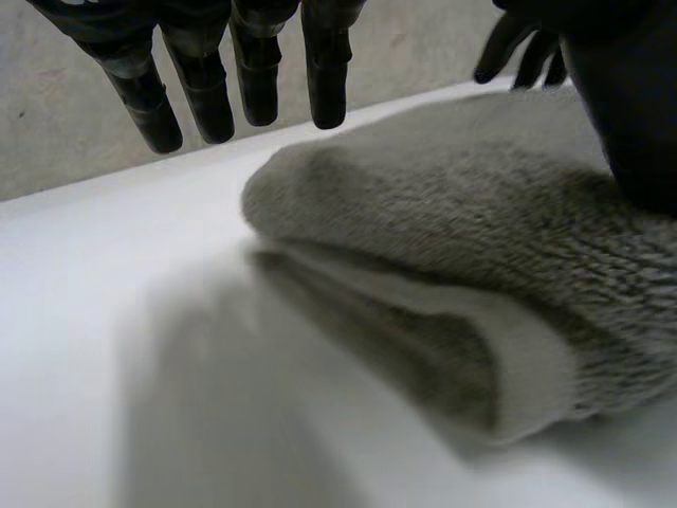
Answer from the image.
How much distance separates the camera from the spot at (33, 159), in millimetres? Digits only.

541

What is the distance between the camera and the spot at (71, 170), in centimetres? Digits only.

56.4

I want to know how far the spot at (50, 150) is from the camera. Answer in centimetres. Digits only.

54.7

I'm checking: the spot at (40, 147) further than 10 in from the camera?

Yes.

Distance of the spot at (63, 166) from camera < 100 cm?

Yes.

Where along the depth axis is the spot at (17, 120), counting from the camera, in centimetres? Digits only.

52.3

